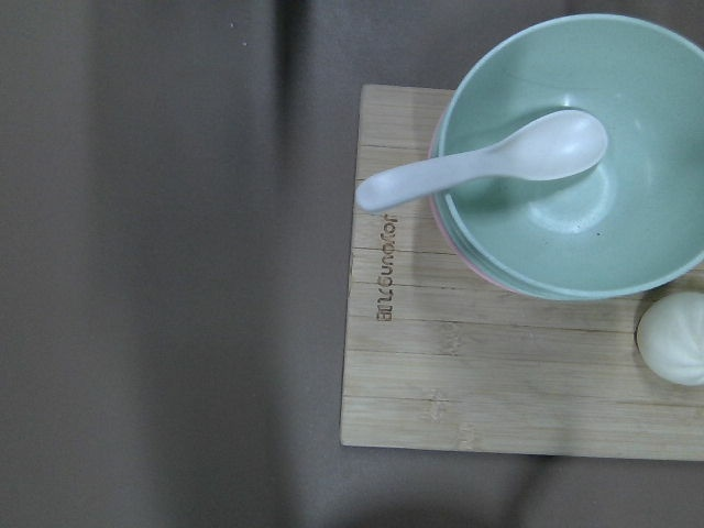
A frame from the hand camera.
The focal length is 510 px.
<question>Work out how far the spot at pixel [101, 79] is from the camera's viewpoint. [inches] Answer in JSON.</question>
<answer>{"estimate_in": 13.4}</answer>
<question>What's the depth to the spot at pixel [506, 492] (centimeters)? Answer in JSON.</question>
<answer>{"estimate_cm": 34.9}</answer>
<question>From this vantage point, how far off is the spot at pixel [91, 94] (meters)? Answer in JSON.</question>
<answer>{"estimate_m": 0.341}</answer>
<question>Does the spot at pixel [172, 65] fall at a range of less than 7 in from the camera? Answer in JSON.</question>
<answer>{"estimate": false}</answer>
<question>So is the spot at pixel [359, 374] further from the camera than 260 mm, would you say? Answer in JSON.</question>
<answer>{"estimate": true}</answer>
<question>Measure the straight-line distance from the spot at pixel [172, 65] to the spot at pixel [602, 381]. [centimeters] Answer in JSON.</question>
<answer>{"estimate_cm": 36.1}</answer>
